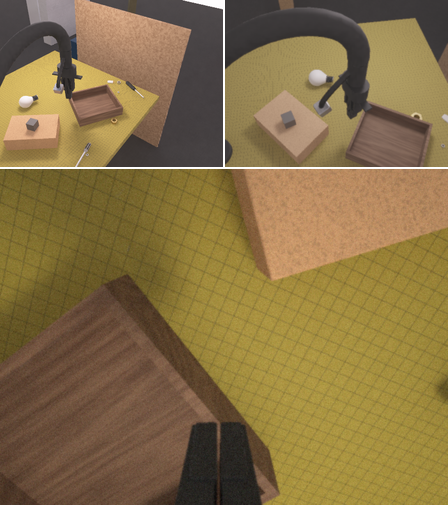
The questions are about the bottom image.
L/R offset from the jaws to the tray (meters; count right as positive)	-0.090
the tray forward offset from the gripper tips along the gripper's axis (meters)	0.108
